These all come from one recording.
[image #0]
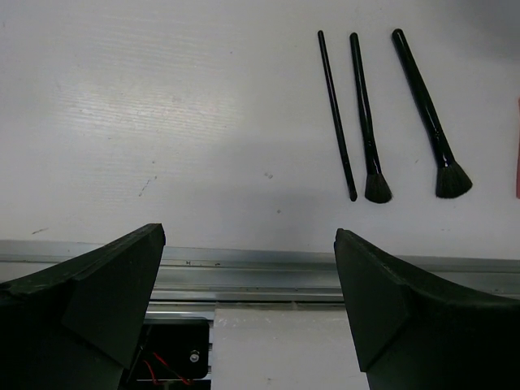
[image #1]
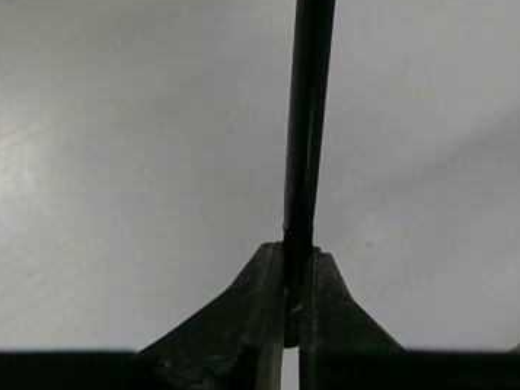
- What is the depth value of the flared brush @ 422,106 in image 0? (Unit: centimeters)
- The camera sees the flared brush @ 422,106 in image 0 at a depth of 33.1 centimeters.
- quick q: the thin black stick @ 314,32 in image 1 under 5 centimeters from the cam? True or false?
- False
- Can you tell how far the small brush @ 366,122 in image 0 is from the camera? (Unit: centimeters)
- Along the camera's viewing axis, the small brush @ 366,122 in image 0 is 32.7 centimeters out.
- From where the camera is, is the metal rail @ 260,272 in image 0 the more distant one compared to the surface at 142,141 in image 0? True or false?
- True
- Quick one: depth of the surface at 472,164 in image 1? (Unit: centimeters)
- The surface at 472,164 in image 1 lies at roughly 37.7 centimeters from the camera.
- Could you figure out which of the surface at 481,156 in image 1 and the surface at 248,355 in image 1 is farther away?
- Between the surface at 248,355 in image 1 and the surface at 481,156 in image 1, the one that lies farther from the camera is the surface at 481,156 in image 1.
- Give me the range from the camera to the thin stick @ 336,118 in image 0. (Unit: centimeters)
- In camera coordinates, the thin stick @ 336,118 in image 0 has a depth of 32.7 centimeters.
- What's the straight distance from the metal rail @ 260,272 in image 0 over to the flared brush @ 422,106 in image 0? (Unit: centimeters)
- The metal rail @ 260,272 in image 0 and the flared brush @ 422,106 in image 0 sit about 25.1 centimeters from each other.
